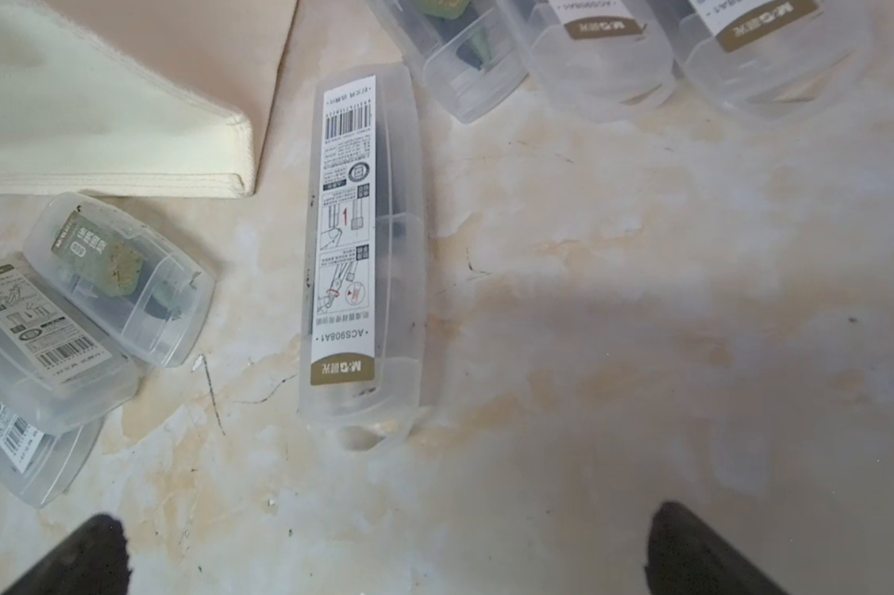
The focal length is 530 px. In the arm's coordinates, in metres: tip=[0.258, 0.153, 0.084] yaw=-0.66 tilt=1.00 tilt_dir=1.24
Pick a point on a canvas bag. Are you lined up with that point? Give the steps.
Canvas bag: at (54, 26)
Spot straight below the gripper: (507, 535)
Error right in the picture ≈ -0.114 m
Error up in the picture ≈ 0.144 m
Picture right, in the arm's axes = (cos(yaw), sin(yaw)) = (cos(-0.66), sin(-0.66)) = (0.790, -0.613)
Picture up, in the arm's axes = (-sin(yaw), cos(yaw)) = (0.613, 0.790)
Move = error right * picture right + error up * picture up = -0.114 * (0.790, -0.613) + 0.144 * (0.613, 0.790) = (-0.002, 0.184) m
Goal = tip + move = (0.258, 0.153) + (-0.002, 0.184) = (0.256, 0.337) m
Distance to move = sqrt((-0.002)^2 + 0.184^2) = 0.184 m
Lined up (within 0.02 m)? 0.184 >= 0.02, so no
